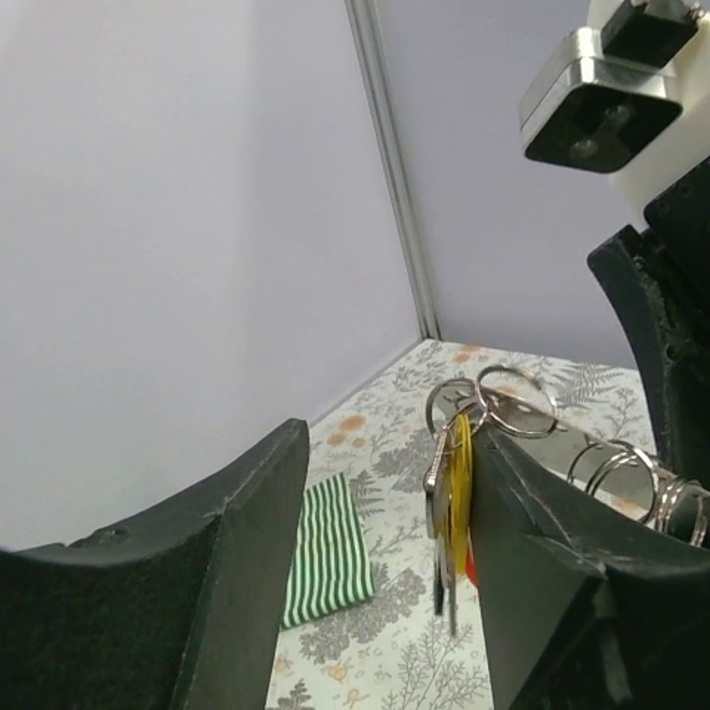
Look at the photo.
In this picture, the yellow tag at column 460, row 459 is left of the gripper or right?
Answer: right
